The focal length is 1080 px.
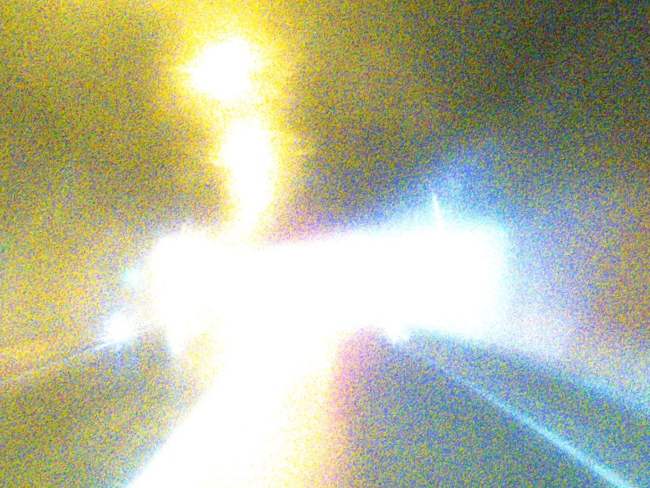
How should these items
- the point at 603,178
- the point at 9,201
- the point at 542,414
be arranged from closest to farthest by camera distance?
the point at 542,414
the point at 603,178
the point at 9,201

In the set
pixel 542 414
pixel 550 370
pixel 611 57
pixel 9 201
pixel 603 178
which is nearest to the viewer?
pixel 542 414

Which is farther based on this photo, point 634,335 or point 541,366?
point 541,366

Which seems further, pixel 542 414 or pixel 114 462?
pixel 542 414

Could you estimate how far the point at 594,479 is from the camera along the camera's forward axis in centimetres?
879

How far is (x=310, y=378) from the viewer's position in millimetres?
30944

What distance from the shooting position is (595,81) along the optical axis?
46.7 feet

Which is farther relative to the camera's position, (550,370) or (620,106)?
(550,370)

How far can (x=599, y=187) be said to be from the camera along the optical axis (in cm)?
1516

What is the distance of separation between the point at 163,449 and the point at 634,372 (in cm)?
667

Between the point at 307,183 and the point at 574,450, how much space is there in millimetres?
31356

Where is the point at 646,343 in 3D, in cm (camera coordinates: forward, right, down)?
(1297, 392, 115)

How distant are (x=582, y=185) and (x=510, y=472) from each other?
28.2 feet

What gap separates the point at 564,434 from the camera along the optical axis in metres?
10.8

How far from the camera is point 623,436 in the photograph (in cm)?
938

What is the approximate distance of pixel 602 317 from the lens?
14972 millimetres

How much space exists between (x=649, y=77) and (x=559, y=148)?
464cm

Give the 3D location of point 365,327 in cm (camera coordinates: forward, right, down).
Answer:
(3103, 117, 228)

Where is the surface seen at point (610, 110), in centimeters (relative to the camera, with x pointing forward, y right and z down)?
(1394, 370, -165)

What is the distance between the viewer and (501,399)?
14202 mm

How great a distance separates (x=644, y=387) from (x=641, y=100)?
3264mm

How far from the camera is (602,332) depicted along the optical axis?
1442 cm

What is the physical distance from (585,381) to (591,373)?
0.15m
